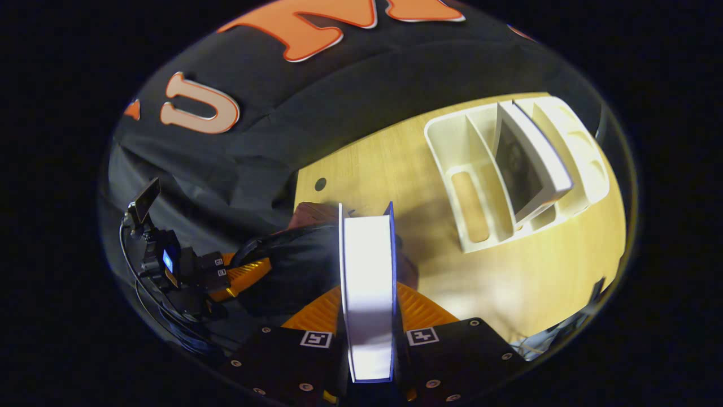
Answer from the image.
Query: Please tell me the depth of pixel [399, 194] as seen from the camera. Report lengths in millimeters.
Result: 471 mm
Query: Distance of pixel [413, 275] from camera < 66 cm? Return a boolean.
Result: True
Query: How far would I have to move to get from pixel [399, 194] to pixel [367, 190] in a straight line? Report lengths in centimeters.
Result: 10.2 cm
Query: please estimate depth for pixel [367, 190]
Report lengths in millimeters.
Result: 530 mm
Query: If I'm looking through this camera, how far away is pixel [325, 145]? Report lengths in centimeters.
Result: 58.4 cm
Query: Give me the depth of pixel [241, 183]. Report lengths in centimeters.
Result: 64.3 cm
